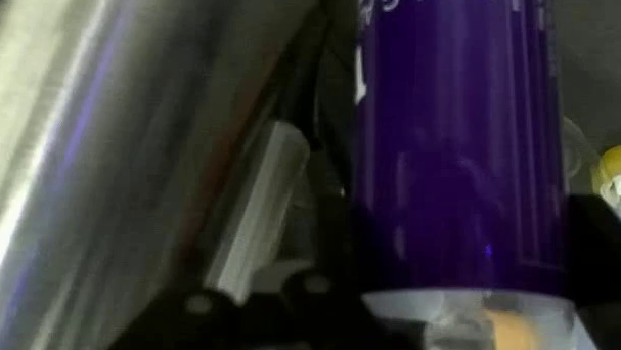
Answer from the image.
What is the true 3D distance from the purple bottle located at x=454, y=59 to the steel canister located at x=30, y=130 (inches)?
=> 5.0 inches
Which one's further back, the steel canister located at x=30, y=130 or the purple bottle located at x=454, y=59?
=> the steel canister
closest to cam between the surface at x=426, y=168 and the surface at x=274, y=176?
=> the surface at x=426, y=168
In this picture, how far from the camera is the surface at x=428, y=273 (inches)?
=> 4.8 inches
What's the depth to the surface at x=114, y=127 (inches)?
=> 8.3 inches
